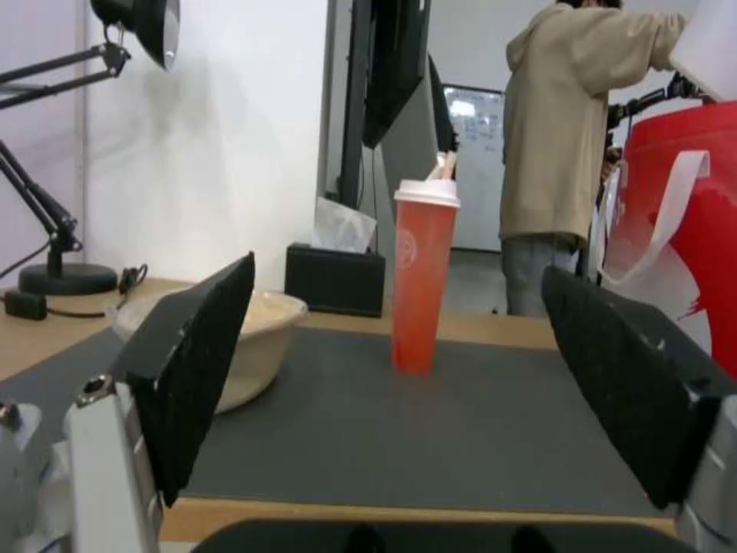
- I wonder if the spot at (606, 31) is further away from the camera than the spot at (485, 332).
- yes
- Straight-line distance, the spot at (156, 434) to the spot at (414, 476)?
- 25.3 cm
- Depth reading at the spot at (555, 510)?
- 27.7 cm
